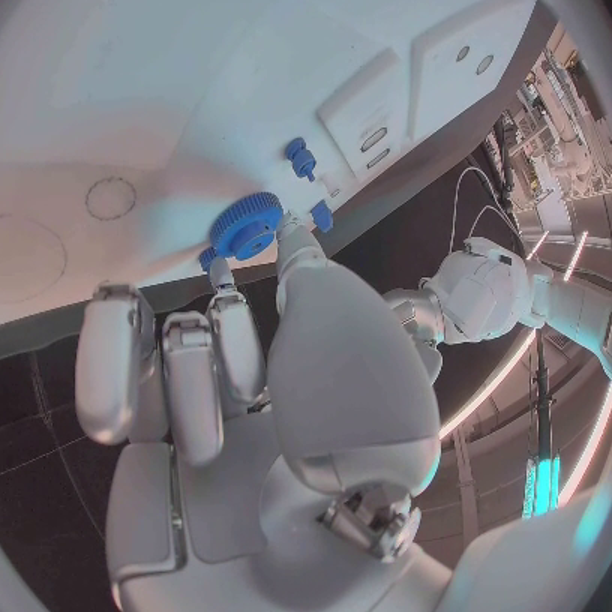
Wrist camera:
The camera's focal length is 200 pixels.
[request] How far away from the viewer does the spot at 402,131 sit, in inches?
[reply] 6.0
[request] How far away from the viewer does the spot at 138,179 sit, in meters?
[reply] 0.063
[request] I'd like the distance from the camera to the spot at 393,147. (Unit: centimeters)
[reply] 17.5
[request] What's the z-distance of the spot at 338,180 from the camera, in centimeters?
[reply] 19.6
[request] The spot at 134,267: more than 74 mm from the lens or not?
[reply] Yes
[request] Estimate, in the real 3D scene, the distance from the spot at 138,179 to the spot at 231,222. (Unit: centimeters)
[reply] 7.0
